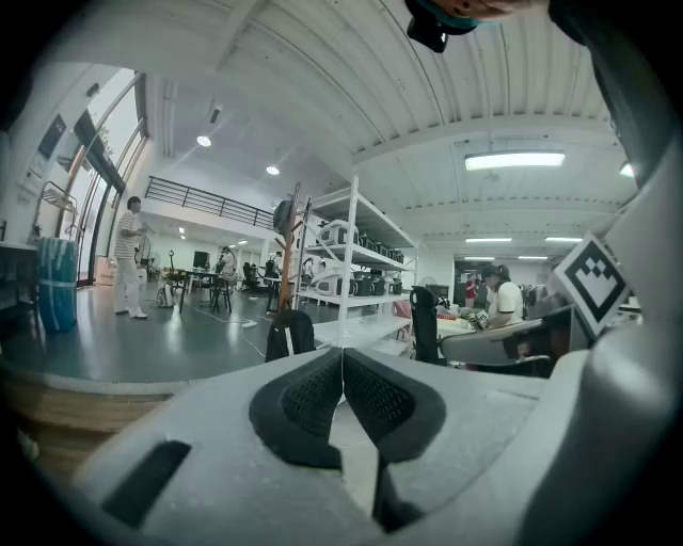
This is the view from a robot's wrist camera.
> How far does the camera sit from the backpack near (289,334) (cm)? Round it.
Roughly 82 centimetres
> Which is the closer of the two, the spot at pixel (313,132) or the spot at pixel (382,320)?
The spot at pixel (313,132)
> How far apart, point to point, are the spot at pixel (363,183) and the backpack near (289,334) (cm)? Round it.
Roughly 265 centimetres
> I want to know how far the spot at pixel (348,240) is from the camera. (in cm) Round it.
Roughly 117 centimetres
> Is the distance from the camera to the spot at pixel (232,277) smaller than the distance from the camera to the spot at pixel (370,224)?
No
